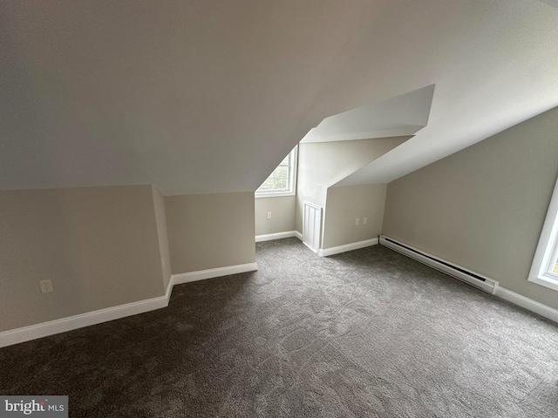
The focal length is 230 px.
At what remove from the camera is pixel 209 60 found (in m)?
1.02

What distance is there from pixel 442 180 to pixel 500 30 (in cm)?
213

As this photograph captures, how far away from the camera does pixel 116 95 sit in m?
1.10

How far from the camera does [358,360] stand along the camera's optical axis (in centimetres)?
173

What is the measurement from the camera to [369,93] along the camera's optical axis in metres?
1.44

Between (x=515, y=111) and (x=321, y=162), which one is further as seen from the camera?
(x=321, y=162)

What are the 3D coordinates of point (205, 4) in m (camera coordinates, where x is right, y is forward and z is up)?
(-0.26, 0.82, 0.71)

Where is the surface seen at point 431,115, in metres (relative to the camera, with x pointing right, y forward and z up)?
(1.16, 1.78, 0.71)

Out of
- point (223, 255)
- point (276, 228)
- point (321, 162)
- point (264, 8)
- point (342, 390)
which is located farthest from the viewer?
point (276, 228)

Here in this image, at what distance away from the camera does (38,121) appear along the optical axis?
45.5 inches

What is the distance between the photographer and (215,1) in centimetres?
81

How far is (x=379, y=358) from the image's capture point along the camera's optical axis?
5.73ft

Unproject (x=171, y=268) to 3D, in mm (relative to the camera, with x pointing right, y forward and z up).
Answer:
(-1216, 2637, -674)

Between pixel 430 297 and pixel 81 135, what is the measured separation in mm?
3257

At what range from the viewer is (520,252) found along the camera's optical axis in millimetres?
2344

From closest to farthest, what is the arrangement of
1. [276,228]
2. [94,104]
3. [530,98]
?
[94,104], [530,98], [276,228]

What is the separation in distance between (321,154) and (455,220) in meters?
1.87

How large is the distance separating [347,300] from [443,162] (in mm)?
2099

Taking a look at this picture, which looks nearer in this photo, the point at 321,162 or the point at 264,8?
the point at 264,8

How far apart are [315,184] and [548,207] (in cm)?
239

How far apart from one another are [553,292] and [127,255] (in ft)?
12.8

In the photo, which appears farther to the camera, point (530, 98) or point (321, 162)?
point (321, 162)

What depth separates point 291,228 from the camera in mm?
4188
